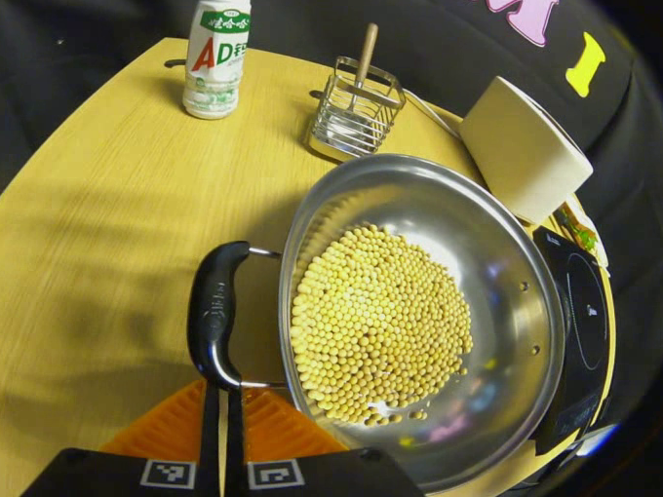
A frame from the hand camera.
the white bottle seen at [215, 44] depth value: 213 millimetres
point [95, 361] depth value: 135 millimetres
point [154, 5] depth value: 336 millimetres
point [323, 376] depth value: 195 millimetres
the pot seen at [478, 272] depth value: 295 millimetres
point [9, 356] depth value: 102 millimetres
